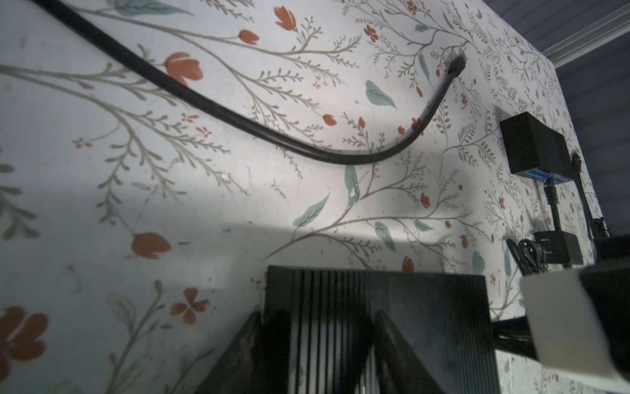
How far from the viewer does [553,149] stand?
0.294 m

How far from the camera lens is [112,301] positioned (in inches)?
3.07

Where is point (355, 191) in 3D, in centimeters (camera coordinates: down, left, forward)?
(-0.3, -2.6, 14.3)

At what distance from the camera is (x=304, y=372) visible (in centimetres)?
6.5

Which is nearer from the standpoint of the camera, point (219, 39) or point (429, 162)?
point (219, 39)

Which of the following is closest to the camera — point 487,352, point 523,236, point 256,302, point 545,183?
point 256,302

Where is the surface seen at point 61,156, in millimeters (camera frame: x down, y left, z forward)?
(-13, 87, 79)

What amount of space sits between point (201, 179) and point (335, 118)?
0.291 feet

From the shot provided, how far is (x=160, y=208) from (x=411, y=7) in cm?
28.4

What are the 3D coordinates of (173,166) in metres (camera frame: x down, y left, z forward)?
(-0.012, 0.059, 0.095)

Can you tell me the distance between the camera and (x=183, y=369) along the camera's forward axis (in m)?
0.084

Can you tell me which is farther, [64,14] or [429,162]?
[429,162]

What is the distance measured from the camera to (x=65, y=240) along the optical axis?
7.5 cm

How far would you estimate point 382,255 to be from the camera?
0.144 m

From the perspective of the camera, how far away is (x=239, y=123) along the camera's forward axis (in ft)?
0.356

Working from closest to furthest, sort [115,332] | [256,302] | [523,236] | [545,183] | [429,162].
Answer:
[115,332]
[256,302]
[429,162]
[523,236]
[545,183]

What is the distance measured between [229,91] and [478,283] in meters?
0.184

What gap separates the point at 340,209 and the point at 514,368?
0.704ft

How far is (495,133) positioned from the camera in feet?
0.910

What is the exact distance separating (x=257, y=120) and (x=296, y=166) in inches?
1.18

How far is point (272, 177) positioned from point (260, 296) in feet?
0.174

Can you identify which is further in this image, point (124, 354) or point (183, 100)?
point (183, 100)

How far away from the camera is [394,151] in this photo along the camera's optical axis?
0.162 metres
